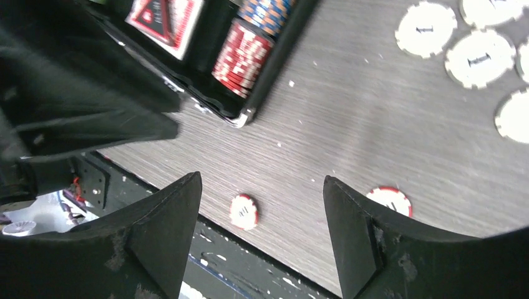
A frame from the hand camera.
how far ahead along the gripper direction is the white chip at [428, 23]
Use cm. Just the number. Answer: 12.0
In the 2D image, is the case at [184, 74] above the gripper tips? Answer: yes
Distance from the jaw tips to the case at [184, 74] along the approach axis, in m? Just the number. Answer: 0.156
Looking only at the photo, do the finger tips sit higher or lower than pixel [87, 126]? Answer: lower
